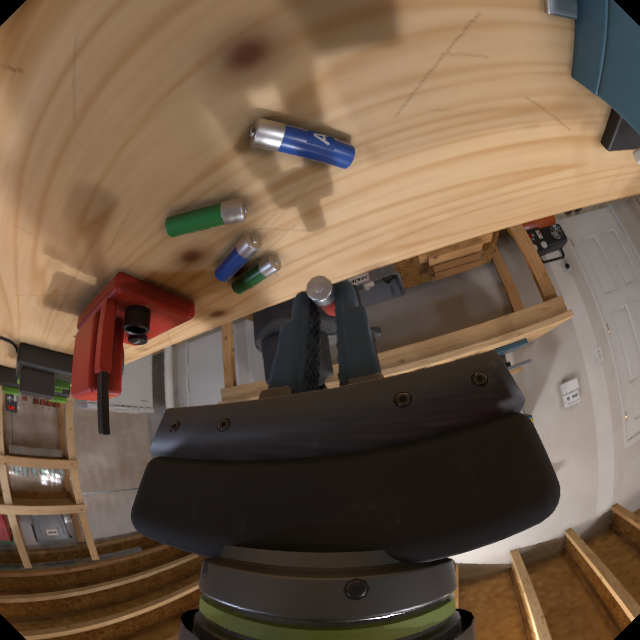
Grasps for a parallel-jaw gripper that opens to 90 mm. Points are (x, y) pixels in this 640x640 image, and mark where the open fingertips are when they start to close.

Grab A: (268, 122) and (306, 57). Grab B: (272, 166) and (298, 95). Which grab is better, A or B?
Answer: B

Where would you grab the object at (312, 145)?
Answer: [[288, 164], [319, 107]]

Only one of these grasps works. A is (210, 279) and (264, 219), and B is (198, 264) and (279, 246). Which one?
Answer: A

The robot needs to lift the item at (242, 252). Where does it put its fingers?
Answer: [[211, 273], [268, 233]]

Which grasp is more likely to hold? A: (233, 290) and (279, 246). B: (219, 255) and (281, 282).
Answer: A

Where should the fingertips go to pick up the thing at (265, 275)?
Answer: [[228, 286], [284, 251]]

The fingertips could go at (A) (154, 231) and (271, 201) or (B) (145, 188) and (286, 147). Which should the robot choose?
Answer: A

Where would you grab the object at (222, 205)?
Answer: [[197, 192], [215, 229]]

